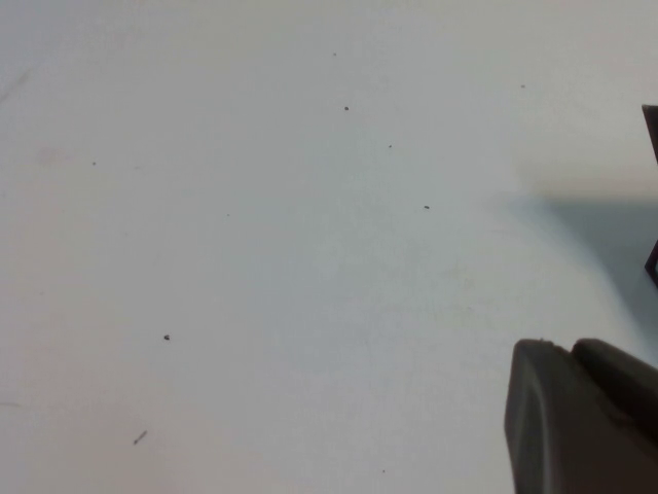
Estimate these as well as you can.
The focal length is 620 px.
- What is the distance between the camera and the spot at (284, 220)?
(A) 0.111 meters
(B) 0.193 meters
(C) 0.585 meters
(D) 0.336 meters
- (D) 0.336 meters
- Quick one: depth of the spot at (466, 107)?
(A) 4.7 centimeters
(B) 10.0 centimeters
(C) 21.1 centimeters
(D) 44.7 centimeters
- (D) 44.7 centimeters
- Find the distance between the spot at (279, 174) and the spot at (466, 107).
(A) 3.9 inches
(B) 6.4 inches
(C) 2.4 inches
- (B) 6.4 inches
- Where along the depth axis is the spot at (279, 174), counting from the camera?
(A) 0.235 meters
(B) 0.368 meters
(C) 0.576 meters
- (B) 0.368 meters
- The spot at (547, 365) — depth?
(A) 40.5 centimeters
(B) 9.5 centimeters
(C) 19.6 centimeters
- (B) 9.5 centimeters
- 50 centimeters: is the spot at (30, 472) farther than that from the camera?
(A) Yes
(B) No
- (B) No
